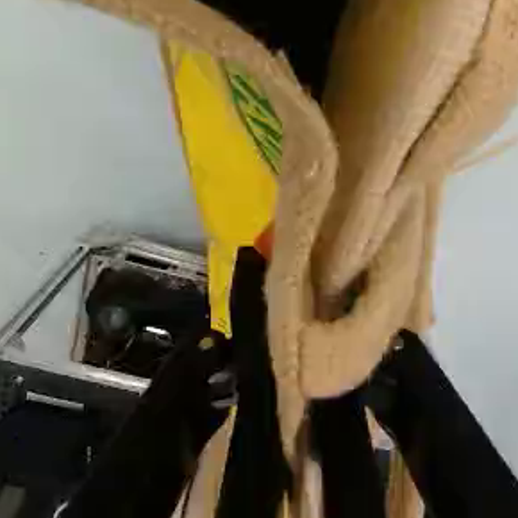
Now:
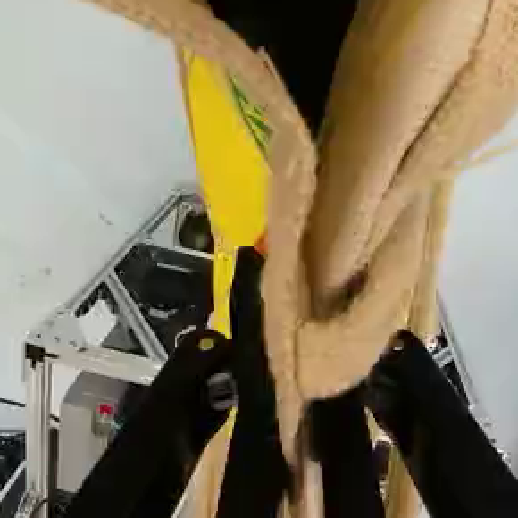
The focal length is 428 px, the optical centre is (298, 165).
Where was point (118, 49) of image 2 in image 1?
[7, 23]
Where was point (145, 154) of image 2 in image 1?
[46, 177]
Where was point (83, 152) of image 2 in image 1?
out of view
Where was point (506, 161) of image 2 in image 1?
out of view
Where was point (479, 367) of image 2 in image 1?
hidden
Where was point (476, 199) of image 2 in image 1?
[492, 261]
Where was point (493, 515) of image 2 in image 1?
on the gripper
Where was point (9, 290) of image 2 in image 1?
out of view
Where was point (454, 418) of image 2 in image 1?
on the gripper
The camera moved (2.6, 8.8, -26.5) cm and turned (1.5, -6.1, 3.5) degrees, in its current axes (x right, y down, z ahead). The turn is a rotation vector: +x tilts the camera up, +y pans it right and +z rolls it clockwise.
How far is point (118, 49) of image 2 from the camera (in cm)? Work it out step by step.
In image 1: (7, 23)
Lens distortion: small
Without the rotation = (7, 23) rotated by (-1.5, 6.1, -3.5) degrees = (64, 59)
Shift in x = 64 − 118 = -54 px
Pixels from centre = 64 − 298 = -234 px
Depth = (focal length × move right − pixels from centre × move ahead) / shift = (428 × 2.6 − (-234) × (-26.5)) / (-54) = (1112.8 − 6201) / (-54) = -5088.2 / (-54) = 94.2 cm
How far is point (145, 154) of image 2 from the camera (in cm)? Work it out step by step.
In image 1: (46, 177)
Lens distortion: small
Without the rotation = (46, 177) rotated by (-1.5, 6.1, -3.5) degrees = (105, 201)
Shift in y = 201 − 154 = 47 px
Pixels from centre = 201 − 165 = 36 px
Depth = (focal length × move down − pixels from centre × move ahead) / shift = (428 × 8.8 − 36 × (-26.5)) / 47 = (3766.4 − (-954)) / 47 = 4720.4 / 47 = 100.4 cm
